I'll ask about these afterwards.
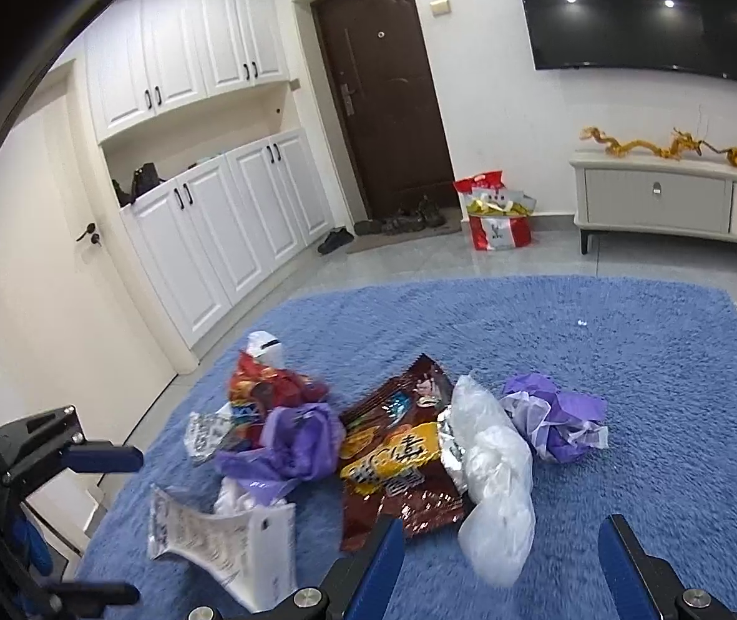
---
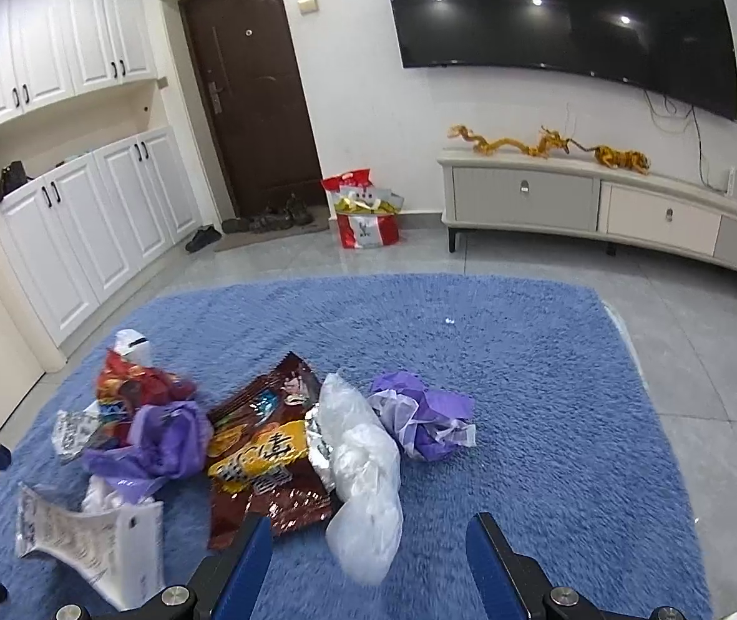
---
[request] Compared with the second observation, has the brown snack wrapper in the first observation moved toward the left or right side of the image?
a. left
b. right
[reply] b
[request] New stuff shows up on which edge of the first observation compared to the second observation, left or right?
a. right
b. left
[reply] b
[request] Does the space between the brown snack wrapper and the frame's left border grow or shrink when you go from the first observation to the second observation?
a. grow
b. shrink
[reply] b
